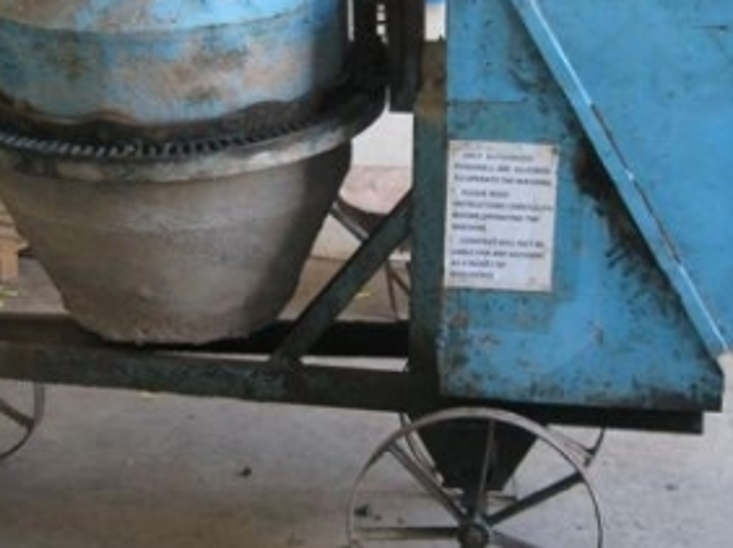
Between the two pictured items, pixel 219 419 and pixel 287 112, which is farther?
pixel 219 419

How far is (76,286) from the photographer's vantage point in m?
3.47

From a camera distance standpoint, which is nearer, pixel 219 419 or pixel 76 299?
pixel 76 299

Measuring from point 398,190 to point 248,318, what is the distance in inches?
81.9

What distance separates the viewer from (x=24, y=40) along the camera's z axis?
3.18 meters

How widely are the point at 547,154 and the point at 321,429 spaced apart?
156cm

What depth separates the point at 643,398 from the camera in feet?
10.5

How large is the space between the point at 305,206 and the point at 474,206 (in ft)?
1.53

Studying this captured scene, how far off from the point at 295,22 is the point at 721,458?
5.82 ft

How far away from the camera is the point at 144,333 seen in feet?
11.5

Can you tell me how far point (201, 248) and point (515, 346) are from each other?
69 cm

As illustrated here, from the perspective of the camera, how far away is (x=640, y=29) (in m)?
2.97

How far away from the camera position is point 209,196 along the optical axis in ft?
10.6

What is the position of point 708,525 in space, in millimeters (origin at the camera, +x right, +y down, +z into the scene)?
(825, 607, 3843)

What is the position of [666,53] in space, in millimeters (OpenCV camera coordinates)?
(570, -419, 2969)

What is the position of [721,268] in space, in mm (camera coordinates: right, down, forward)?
(692, -11, 3076)

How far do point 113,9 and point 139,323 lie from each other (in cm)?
74

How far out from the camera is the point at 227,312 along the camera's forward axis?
3.50 m

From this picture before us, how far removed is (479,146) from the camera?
3.09 meters

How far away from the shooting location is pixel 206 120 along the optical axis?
125 inches
